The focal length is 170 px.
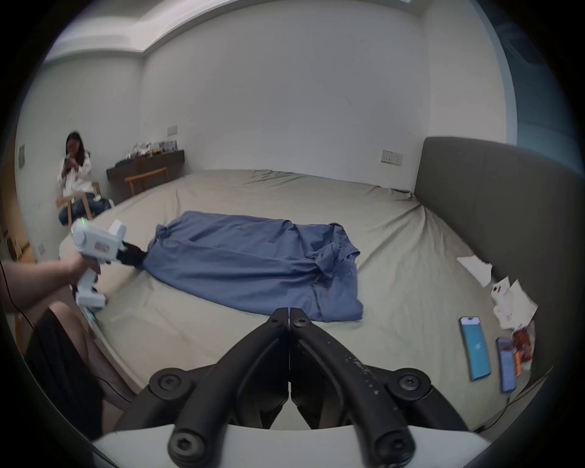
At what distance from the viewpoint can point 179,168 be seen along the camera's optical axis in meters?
1.559

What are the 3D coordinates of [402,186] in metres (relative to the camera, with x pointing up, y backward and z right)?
(0.402, -1.214, 0.909)

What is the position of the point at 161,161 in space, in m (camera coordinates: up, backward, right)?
(0.701, -1.250, -1.259)

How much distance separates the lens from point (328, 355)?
5.9 centimetres

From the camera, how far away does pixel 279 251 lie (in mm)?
452

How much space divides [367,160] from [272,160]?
2.566 feet

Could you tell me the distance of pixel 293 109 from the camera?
1128mm

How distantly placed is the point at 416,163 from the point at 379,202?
0.677 m

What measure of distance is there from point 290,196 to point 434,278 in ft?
2.340

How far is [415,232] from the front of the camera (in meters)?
0.599

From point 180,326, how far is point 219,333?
7.8 centimetres

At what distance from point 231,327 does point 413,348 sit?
1.089 ft

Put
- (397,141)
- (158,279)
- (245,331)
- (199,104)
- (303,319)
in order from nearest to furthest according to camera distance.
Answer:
(303,319), (245,331), (158,279), (397,141), (199,104)

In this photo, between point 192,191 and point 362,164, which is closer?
point 192,191

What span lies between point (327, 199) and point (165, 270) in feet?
2.461

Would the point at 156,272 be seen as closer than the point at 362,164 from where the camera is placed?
Yes

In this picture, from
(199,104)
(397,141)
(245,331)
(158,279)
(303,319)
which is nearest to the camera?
(303,319)

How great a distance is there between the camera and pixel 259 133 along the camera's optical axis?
4.201ft

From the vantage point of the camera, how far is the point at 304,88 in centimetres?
102.3

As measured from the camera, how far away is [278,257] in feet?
1.371

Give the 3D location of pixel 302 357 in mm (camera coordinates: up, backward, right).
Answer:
(-60, -70, 5)

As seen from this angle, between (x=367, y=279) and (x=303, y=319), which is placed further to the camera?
(x=367, y=279)

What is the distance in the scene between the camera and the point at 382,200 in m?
0.936
